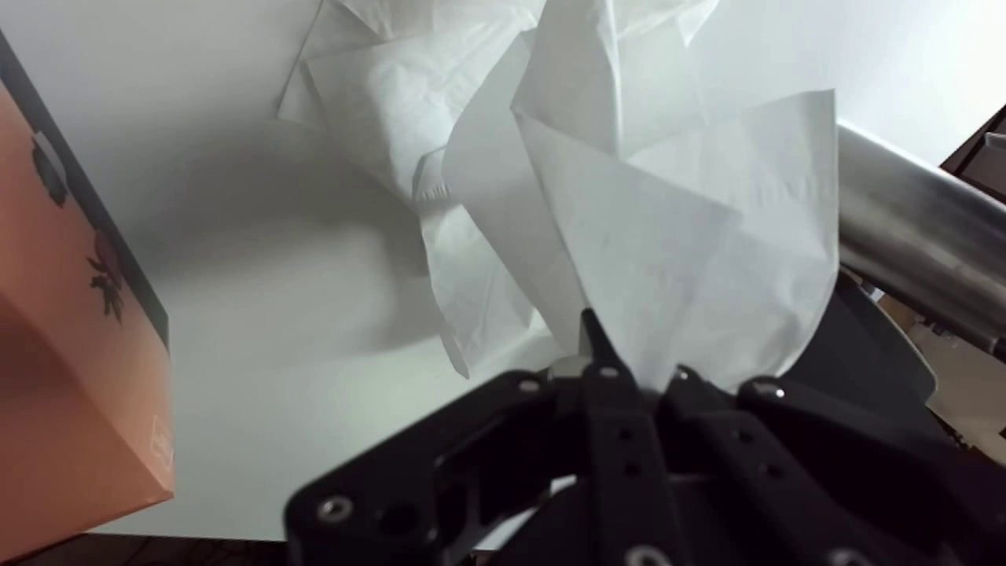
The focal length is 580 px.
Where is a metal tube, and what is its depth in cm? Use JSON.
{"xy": [920, 222], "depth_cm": 39.9}
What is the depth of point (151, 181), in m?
0.281
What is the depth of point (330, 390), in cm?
42.2
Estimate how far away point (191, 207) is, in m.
0.297
